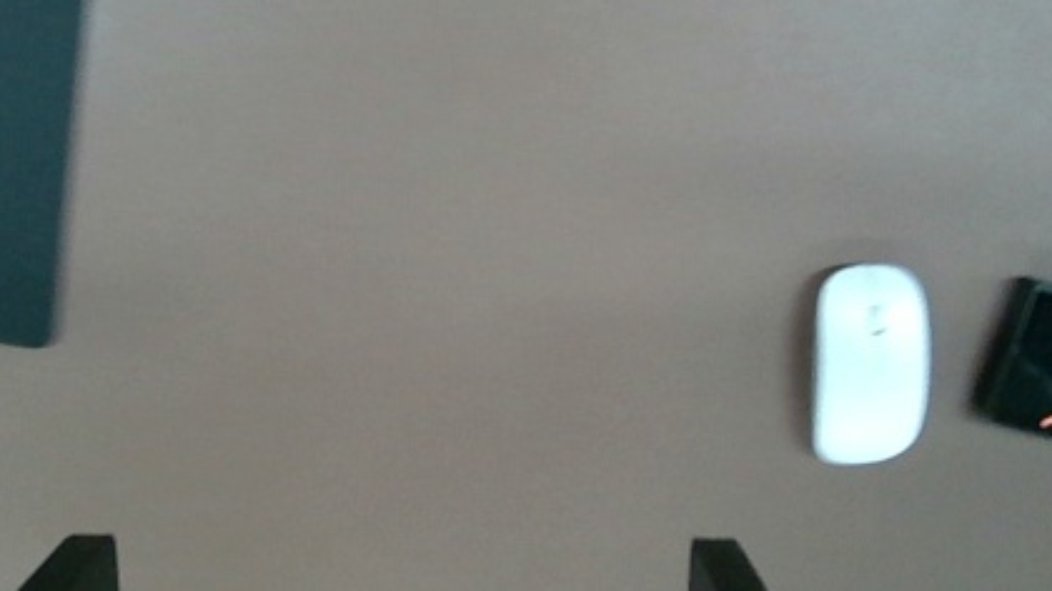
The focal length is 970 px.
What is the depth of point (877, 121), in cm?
51.4
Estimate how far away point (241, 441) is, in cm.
53.7
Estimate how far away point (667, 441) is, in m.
0.544
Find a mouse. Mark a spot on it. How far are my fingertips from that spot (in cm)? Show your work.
Where the fingertips would meet: pixel (402, 590), depth ≈ 16.4 cm
Mouse: pixel (870, 336), depth ≈ 50.9 cm
Forward = object depth − fingertip depth = 50.9 − 16.4 = 34.5 cm
Right of the fingertips ≈ 22.4 cm
Down from the fingertips ≈ -0.3 cm
Straight-line distance = √(forward² + right² + down²) = √(34.5² + 22.4² + (-0.3)²) = 41.1 cm
